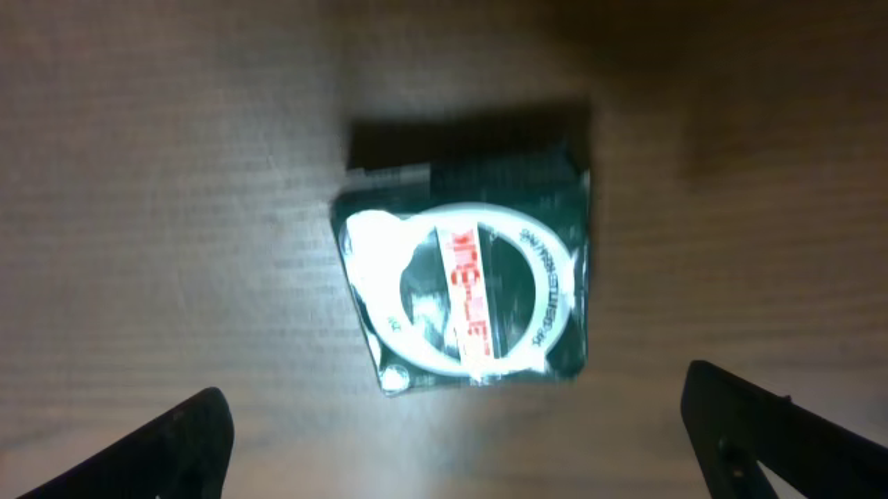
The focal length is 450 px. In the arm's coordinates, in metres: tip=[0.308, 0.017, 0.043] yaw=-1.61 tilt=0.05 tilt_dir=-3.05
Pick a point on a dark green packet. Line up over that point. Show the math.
Dark green packet: pixel (451, 229)
Spot straight below the gripper: (439, 323)
Gap right in the picture ≈ 0.003 m
Gap up in the picture ≈ 0.029 m
Picture right, in the arm's axes = (cos(yaw), sin(yaw)) = (cos(-1.61), sin(-1.61)) = (-0.039, -0.999)
Picture up, in the arm's axes = (-sin(yaw), cos(yaw)) = (0.999, -0.039)
Move = gap right * picture right + gap up * picture up = 0.003 * (-0.039, -0.999) + 0.029 * (0.999, -0.039) = (0.029, -0.004) m
New position = tip + move = (0.308, 0.017) + (0.029, -0.004) = (0.337, 0.013) m
Distance to move = sqrt(0.029^2 + (-0.004)^2) = 0.029 m
Lined up before the move (within 0.02 m)? 0.029 >= 0.02, so no
